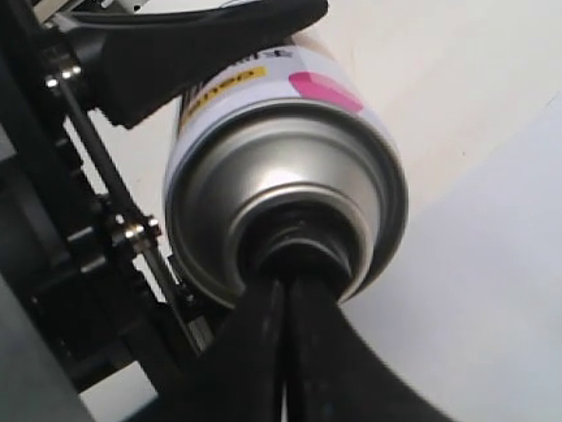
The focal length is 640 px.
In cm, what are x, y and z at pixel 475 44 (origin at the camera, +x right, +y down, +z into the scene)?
(11.2, -9.6, 36.7)

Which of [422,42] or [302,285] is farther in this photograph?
[422,42]

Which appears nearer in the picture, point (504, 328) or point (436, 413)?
point (436, 413)

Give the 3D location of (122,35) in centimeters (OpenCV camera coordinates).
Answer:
(-4.0, -4.4, 16.1)

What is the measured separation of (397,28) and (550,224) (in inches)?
7.88

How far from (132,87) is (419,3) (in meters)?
0.310

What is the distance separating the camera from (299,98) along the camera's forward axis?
142 mm

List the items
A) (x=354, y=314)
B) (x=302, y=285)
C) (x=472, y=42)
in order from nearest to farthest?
(x=302, y=285) < (x=354, y=314) < (x=472, y=42)

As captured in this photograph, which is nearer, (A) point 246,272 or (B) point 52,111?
(A) point 246,272

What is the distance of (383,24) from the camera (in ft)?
1.431

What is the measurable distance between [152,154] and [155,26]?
0.374m

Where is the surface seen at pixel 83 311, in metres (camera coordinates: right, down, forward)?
(-0.050, 0.026, 0.165)

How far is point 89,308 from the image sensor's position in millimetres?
165

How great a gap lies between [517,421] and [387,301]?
80mm

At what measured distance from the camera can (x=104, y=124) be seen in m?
0.621

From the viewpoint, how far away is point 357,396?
77 millimetres

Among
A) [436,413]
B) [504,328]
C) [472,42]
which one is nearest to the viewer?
[436,413]

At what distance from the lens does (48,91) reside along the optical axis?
156 millimetres

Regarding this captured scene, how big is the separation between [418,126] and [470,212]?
0.075 m

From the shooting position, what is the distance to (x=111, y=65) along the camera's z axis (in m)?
0.161

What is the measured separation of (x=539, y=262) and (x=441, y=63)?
0.154m

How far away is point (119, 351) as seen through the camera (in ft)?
0.573

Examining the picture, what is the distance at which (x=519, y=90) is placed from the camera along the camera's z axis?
32.7 cm
